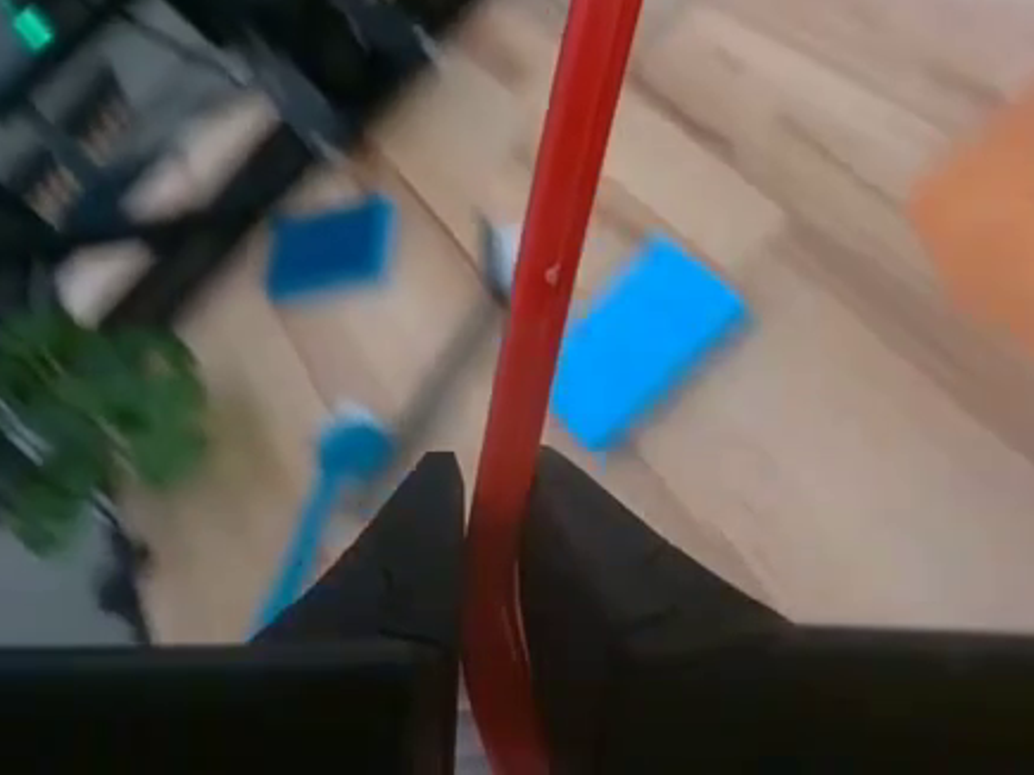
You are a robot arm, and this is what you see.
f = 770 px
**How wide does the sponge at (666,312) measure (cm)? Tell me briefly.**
Around 6.3 centimeters across.

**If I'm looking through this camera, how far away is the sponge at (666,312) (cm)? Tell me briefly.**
Close to 38.5 centimeters.

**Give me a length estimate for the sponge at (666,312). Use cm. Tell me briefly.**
10.5 centimeters, roughly.

